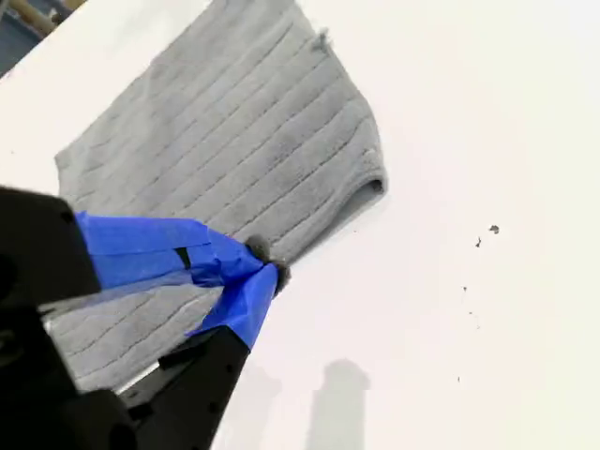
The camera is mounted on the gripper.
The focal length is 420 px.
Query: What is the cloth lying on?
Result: A white surface.
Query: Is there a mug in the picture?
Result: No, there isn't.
Query: How far off is the towel seen at (234,141) from whoever took this picture? Use millimetres.
Result: about 278 millimeters
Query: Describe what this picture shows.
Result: A black gripper with blue-taped fingers is at the edge of a grey, ribbed cloth lying on a white surface with a few dark specks.
